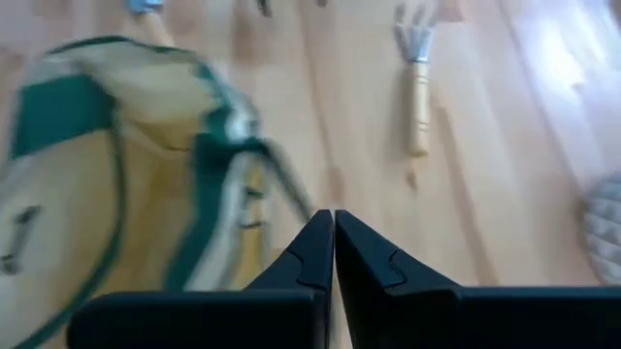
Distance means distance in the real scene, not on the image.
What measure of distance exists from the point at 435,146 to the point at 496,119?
6.8 cm

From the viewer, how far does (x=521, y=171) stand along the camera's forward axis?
28.1 centimetres

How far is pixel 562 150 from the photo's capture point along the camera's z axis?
0.942ft

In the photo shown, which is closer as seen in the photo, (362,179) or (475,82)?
(362,179)

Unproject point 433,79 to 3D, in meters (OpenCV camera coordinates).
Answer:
(0.121, -0.090, 0.305)

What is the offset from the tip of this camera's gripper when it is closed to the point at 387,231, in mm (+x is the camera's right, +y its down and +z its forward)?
(55, 31, 153)

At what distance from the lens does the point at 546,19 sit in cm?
32.9

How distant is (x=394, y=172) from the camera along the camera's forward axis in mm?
278

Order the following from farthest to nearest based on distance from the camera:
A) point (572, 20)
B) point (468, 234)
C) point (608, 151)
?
point (572, 20)
point (608, 151)
point (468, 234)

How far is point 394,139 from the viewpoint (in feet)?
0.939

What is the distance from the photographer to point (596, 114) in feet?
0.979

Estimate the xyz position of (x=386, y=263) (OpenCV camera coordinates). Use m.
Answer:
(0.017, 0.020, 0.068)

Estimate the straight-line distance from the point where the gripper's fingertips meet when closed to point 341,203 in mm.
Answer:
161

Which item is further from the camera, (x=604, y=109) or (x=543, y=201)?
(x=604, y=109)

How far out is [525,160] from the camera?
284 mm

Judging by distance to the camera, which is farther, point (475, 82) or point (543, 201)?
point (475, 82)

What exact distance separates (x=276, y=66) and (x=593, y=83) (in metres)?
0.313

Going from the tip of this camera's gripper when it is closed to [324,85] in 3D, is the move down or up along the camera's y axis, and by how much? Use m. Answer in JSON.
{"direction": "up", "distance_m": 0.100}

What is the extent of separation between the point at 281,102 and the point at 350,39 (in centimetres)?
9.9

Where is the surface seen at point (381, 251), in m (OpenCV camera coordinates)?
(0.017, 0.019, 0.074)

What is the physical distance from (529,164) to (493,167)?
0.034 m

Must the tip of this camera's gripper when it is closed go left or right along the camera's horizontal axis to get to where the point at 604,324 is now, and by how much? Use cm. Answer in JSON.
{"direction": "right", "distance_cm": 2.3}

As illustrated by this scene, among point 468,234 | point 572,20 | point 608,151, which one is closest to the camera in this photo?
point 468,234

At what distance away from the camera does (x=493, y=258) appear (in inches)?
10.17

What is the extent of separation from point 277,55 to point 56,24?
225 mm

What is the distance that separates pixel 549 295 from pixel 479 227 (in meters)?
0.261

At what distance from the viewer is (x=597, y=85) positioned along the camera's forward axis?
308mm
